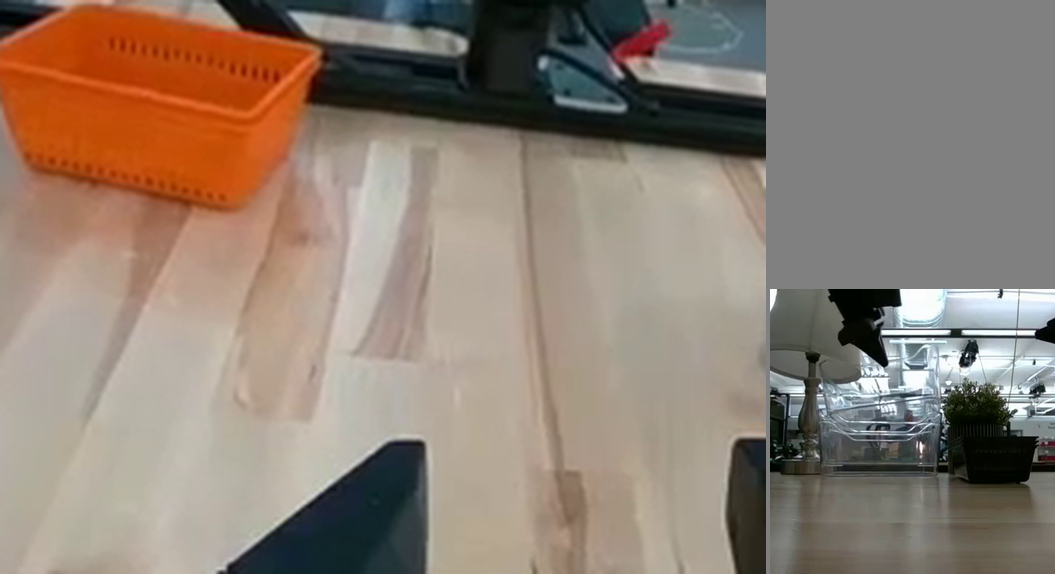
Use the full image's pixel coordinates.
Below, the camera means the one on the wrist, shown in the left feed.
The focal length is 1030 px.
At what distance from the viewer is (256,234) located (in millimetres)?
562

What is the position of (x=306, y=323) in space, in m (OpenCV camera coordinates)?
(-0.034, 0.017, 0.495)

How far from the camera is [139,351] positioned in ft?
1.529

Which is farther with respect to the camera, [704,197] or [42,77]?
[704,197]

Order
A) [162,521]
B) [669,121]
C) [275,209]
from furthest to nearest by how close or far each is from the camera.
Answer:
[669,121], [275,209], [162,521]

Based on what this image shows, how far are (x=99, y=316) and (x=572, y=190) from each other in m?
0.297

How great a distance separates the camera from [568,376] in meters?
0.471

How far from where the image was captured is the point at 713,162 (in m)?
0.688

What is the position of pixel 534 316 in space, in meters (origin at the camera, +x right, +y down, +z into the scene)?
(0.077, 0.015, 0.514)

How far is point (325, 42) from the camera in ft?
2.511

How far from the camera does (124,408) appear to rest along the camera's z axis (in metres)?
0.434

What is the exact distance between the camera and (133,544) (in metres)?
0.370

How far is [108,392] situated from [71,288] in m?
0.083

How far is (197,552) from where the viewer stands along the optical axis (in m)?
0.368

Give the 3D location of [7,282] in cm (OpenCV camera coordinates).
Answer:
(-17.4, -0.2, 50.5)

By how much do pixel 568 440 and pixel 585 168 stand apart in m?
0.277

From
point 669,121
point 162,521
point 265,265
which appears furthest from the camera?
point 669,121

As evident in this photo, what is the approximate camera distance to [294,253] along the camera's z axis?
0.549m

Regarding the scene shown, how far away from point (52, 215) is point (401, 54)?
301mm

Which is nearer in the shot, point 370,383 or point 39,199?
point 370,383

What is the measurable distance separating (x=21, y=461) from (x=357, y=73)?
40.2 cm

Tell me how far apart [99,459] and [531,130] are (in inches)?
15.97
